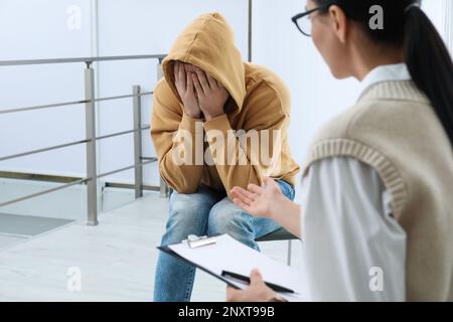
Input: In this image, is the pen seen at column 248, row 280 narrower than 0.02 m?
A) No
B) Yes
Output: B)
Input: How far away does the clipboard seen at column 229, row 269 sit from the point where this was shot?
A) 2.1 m
B) 12.0 m
C) 6.7 m
D) 3.8 m
Output: A)
Input: Distance, the clipboard seen at column 229, row 269 to the eyeglasses seen at column 306, row 19?
A) 0.5 m
B) 0.3 m
Output: A)
Input: i need the depth for the eyeglasses seen at column 306, row 19
A) 1.0 m
B) 0.2 m
C) 0.5 m
D) 1.9 m
Output: D)
